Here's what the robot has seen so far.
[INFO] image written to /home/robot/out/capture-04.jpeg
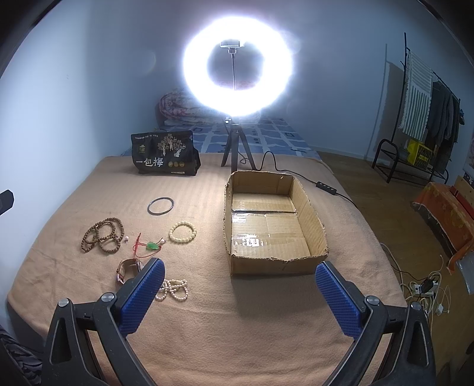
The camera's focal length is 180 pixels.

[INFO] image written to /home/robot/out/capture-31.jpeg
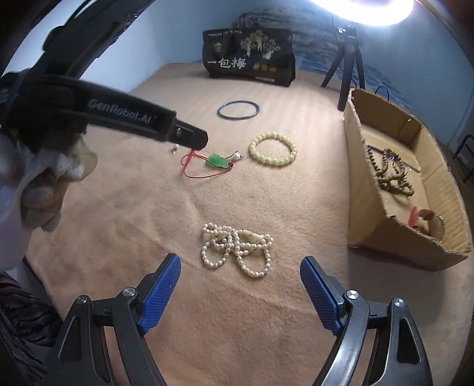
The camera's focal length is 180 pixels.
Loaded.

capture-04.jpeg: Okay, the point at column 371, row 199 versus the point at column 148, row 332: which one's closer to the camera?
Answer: point at column 148, row 332
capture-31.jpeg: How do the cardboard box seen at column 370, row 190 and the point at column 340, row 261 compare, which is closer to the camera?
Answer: cardboard box seen at column 370, row 190
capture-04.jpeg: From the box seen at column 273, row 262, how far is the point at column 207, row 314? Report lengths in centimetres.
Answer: 13.0
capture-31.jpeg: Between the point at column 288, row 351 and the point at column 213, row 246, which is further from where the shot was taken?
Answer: point at column 213, row 246
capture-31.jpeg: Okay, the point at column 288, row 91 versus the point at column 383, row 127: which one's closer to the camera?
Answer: point at column 383, row 127
